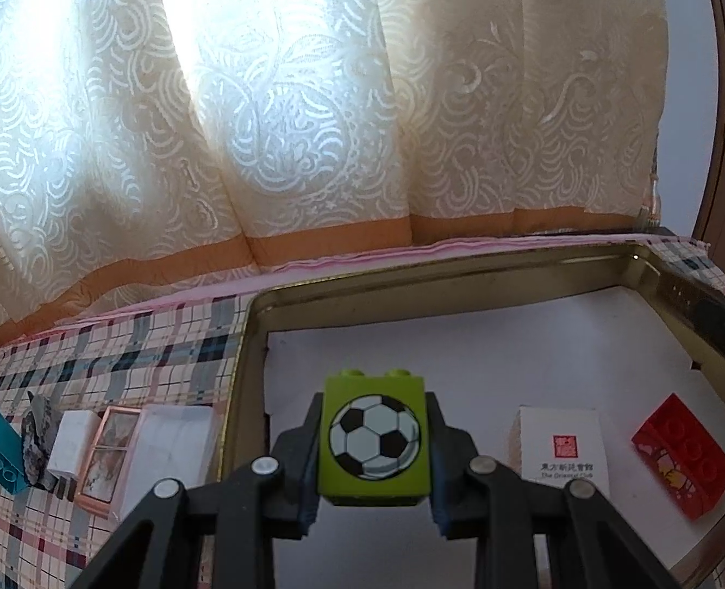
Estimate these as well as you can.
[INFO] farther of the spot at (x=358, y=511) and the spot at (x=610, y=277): The spot at (x=610, y=277).
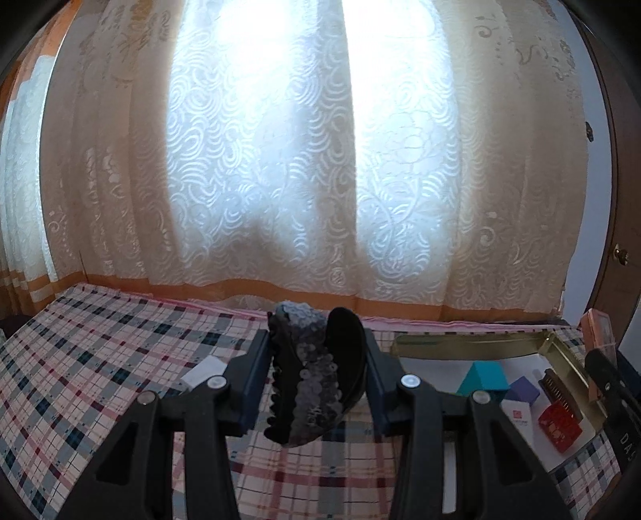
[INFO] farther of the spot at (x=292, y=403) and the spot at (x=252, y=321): The spot at (x=252, y=321).
